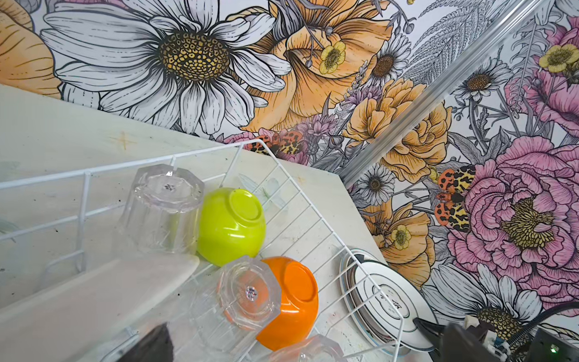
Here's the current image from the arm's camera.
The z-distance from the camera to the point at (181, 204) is 27.2 centimeters.
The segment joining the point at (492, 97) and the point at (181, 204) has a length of 73.3 centimeters.
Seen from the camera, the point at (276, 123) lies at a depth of 61.7 centimeters.
